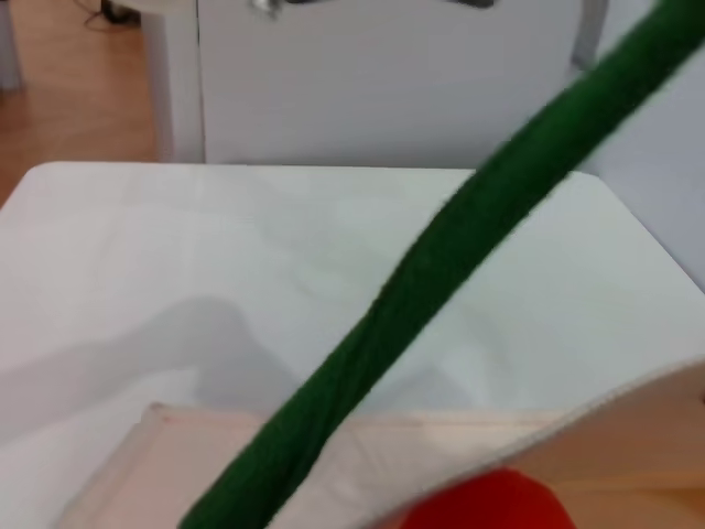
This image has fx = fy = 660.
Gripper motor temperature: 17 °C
What's the straight distance from the spot at column 364, row 463 over to the spot at column 386, row 78 (centimeters)? No need to be exact. Number only.
Answer: 42
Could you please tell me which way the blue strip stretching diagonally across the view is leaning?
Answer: The diagonal strip is actually green rather than blue, and it leans to the right towards its top.
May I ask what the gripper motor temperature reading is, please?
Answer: The gripper motor temperature reads 17 °C.
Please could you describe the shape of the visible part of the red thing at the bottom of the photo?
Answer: The visible part of the red thing is rounded, like a dome.
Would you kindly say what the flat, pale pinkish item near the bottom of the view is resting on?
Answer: The pale pinkish item is resting on the white table.
